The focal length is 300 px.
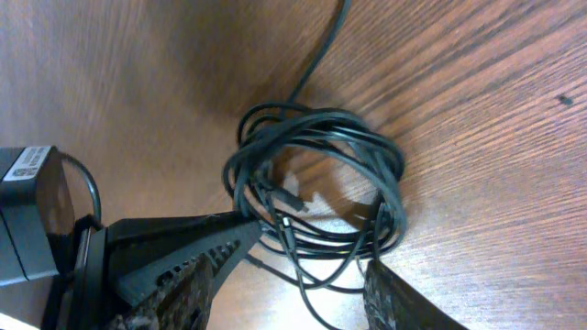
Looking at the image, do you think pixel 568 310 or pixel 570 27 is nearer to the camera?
pixel 570 27

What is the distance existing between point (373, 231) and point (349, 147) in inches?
2.37

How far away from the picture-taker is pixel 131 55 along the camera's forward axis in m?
0.234

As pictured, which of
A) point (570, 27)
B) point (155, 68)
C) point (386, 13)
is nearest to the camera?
point (570, 27)

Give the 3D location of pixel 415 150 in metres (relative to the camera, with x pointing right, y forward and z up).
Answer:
(0.065, 0.156, 0.007)

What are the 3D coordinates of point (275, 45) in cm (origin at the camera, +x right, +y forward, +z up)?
(-0.8, 16.6, 6.6)

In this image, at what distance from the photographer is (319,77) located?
0.162 m

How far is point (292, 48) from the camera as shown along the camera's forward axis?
0.161 m

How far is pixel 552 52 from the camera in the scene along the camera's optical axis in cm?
10.9

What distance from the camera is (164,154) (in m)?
0.284

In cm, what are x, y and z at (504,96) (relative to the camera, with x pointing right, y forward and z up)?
(9.0, 12.4, 2.8)

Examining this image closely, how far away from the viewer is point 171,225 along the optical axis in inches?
6.57

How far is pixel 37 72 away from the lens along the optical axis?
13.22 inches

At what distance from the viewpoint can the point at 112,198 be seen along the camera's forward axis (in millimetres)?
415

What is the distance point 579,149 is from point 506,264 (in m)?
0.074

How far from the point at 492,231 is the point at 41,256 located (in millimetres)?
210

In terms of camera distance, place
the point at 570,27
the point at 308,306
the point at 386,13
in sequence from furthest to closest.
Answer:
1. the point at 308,306
2. the point at 386,13
3. the point at 570,27

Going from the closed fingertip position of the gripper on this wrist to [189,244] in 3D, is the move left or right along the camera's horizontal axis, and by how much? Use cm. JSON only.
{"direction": "left", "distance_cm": 5.4}

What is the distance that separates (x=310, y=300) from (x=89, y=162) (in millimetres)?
333

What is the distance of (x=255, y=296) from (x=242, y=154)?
240 millimetres

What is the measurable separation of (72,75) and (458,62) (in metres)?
0.342

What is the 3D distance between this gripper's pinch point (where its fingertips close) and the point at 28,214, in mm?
98

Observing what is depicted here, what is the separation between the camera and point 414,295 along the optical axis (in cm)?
6.8

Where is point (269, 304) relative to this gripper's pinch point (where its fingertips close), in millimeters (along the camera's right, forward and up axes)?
(-24, 239, -124)

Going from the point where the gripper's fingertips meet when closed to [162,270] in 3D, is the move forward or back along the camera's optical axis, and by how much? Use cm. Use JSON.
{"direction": "forward", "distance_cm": 5.5}

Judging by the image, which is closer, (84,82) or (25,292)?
(25,292)

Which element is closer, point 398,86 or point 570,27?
point 570,27
